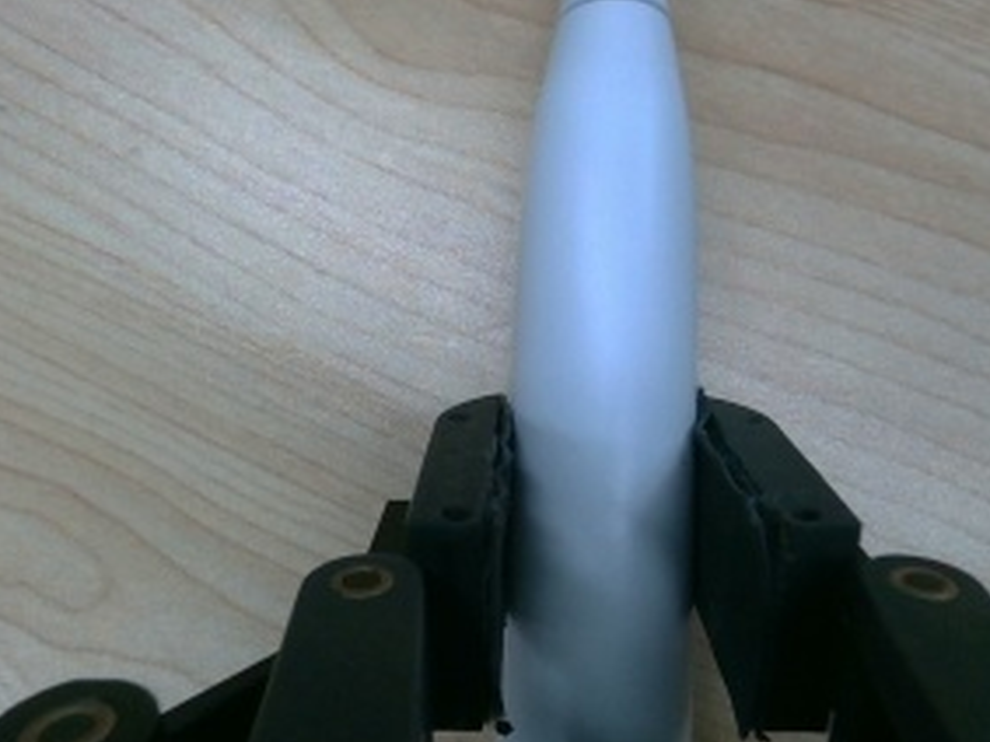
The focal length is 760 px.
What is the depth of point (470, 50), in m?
0.12
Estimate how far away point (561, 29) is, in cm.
9.8
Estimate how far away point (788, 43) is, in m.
0.12
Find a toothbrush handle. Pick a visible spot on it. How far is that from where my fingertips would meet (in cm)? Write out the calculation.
Where the fingertips would meet: at (594, 453), depth ≈ 11.2 cm
Toothbrush handle: at (603, 320), depth ≈ 8.5 cm
Ahead = object depth − fingertip depth = 8.5 − 11.2 = -2.7 cm
Right of the fingertips ≈ -0.1 cm
Down from the fingertips ≈ -1.6 cm
Distance = √(ahead² + right² + down²) = √((-2.7)² + (-0.1)² + (-1.6)²) = 3.1 cm
